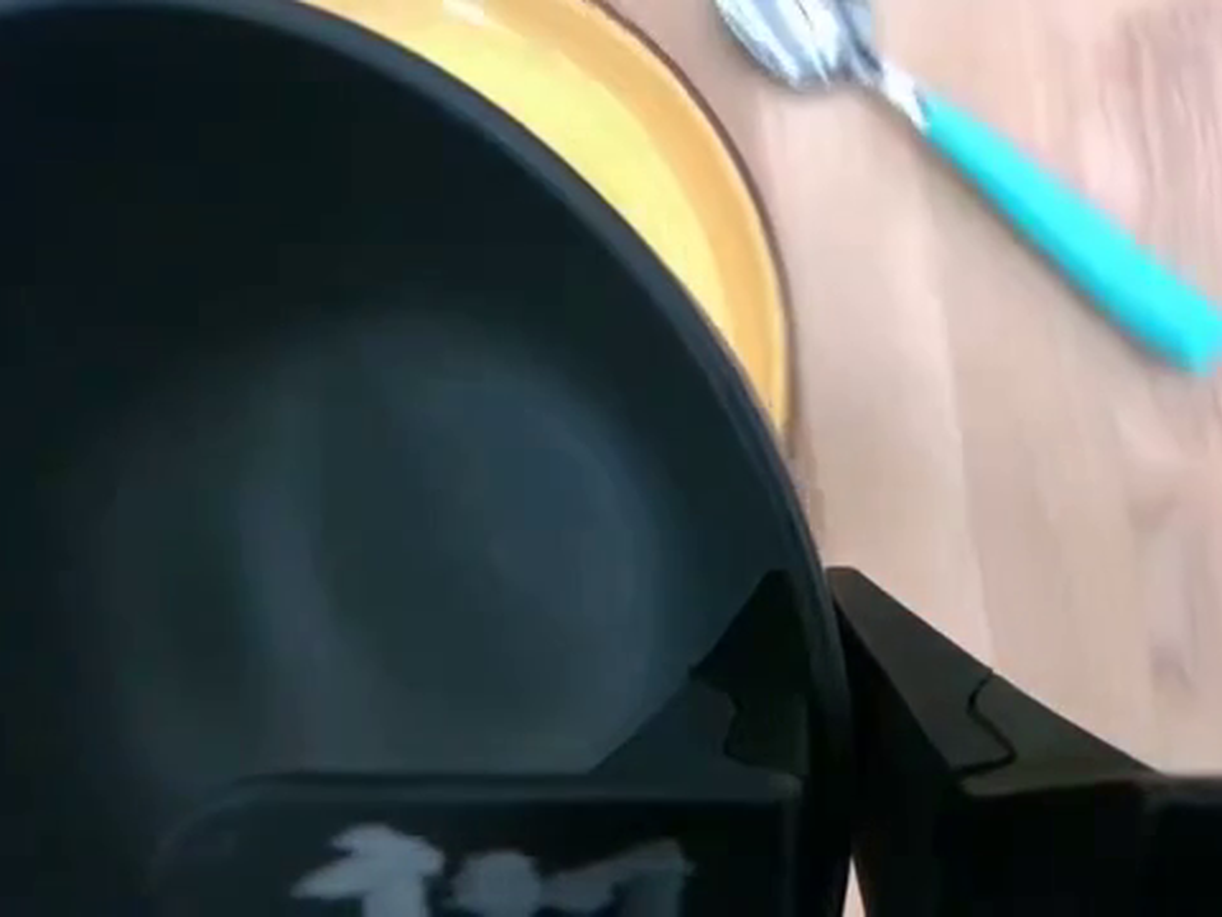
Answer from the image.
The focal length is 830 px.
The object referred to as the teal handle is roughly 4.5 inches long.
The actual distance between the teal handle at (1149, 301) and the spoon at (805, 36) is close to 5.1 inches.
